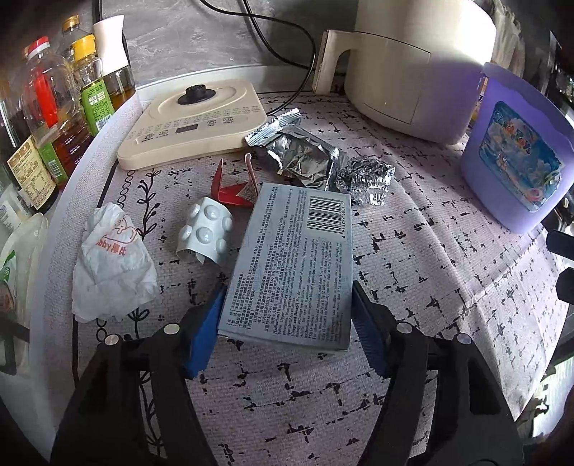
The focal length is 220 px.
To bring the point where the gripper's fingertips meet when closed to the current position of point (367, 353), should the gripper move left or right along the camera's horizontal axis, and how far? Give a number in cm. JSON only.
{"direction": "right", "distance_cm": 3.5}

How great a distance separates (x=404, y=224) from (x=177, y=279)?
0.179m

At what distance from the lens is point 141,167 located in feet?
0.636

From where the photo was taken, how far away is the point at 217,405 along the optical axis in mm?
86

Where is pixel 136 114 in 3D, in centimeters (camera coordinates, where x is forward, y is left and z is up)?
(26.3, 24.7, 19.0)

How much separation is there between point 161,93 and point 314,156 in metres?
0.324

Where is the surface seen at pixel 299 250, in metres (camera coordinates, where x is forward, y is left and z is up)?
(0.120, -0.007, -0.011)

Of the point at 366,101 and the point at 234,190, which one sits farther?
the point at 366,101

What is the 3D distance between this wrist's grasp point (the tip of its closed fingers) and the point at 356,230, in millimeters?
70

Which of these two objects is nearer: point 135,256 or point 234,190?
point 135,256

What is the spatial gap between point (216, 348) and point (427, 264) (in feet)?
0.516

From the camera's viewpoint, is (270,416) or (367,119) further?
(367,119)

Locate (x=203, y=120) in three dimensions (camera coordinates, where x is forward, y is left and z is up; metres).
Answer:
(0.208, 0.091, 0.120)

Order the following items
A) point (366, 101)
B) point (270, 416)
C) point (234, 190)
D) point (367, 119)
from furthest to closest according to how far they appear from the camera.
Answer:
point (367, 119) > point (366, 101) > point (234, 190) > point (270, 416)

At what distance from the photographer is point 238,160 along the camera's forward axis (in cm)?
20.8

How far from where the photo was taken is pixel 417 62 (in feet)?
0.564

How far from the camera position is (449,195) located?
198 mm

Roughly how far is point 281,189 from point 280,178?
0.047 metres

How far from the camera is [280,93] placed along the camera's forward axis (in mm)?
339

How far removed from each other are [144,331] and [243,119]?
209 millimetres

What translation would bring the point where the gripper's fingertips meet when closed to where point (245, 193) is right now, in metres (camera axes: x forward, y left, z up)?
(0.038, 0.032, 0.063)

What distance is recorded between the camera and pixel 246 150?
216 mm

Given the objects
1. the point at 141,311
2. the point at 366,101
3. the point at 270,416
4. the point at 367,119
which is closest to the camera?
the point at 270,416

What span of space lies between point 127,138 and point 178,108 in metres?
0.082

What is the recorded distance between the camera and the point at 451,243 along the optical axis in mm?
156

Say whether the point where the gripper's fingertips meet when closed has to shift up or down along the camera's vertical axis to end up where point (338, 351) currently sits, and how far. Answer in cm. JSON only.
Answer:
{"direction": "down", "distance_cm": 2.1}

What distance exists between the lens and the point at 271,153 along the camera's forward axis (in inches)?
7.03
